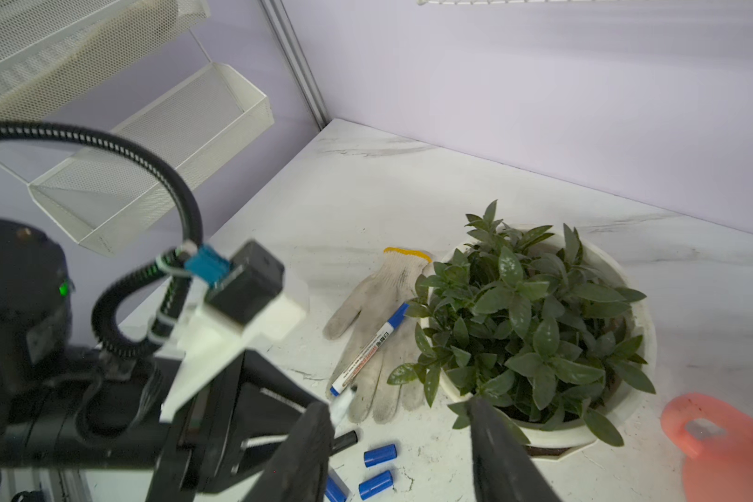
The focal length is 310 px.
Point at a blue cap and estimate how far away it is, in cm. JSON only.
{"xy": [383, 481], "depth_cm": 32.0}
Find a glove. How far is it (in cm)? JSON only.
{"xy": [386, 289], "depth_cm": 45.1}
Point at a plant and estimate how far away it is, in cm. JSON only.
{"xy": [532, 343], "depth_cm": 20.1}
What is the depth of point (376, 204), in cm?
56.5
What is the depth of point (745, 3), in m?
0.257
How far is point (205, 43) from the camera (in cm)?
56.0
